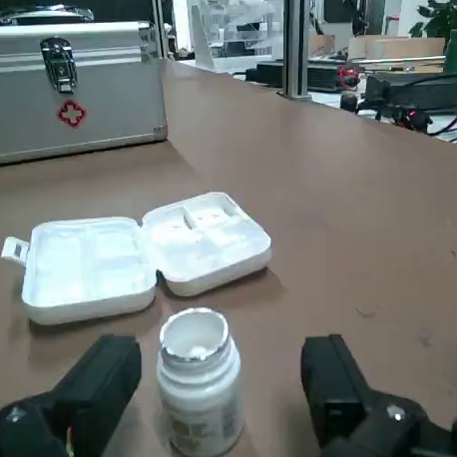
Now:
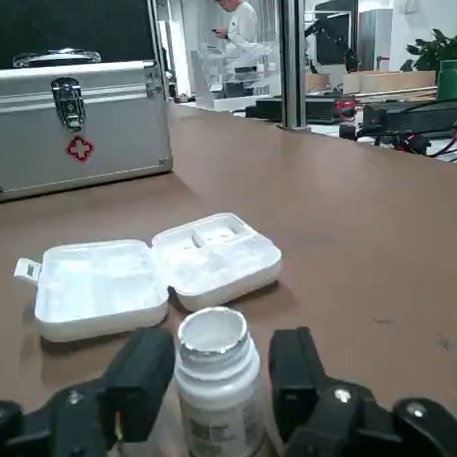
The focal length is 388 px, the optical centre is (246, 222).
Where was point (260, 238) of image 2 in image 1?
[251, 223]
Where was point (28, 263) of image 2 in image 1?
[16, 243]
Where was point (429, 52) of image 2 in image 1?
[441, 15]
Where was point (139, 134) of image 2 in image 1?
[133, 100]
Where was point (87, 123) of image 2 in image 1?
[79, 87]
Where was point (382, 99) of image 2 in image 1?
[388, 66]
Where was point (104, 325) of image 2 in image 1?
[91, 310]
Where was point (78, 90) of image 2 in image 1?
[69, 52]
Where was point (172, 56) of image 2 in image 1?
[172, 4]
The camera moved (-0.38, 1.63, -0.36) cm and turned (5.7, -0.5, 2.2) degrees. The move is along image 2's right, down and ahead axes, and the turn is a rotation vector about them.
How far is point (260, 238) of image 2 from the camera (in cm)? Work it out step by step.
Match in image 1: (251, 223)
Lens distortion: small
Corrected for the turn = (251, 223) rotated by (-5.7, 0.5, -2.2) degrees = (255, 261)
Shift in y = 261 - 238 = 23 px
Pixels from centre = 261 - 222 = 39 px
Depth = (focal length * move down - pixels from centre * move ahead) / shift = (388 * 1.63 - 39 * (-0.36)) / 23 = (632.44 - (-14.04)) / 23 = 646.48 / 23 = 28.1 cm
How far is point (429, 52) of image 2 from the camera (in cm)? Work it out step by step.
Match in image 1: (441, 15)
Lens distortion: small
Corrected for the turn = (441, 15) rotated by (-5.7, 0.5, -2.2) degrees = (429, 55)
Shift in y = 55 - 52 = 3 px, too small to triangulate
Estimated depth ≈ 344.3 cm
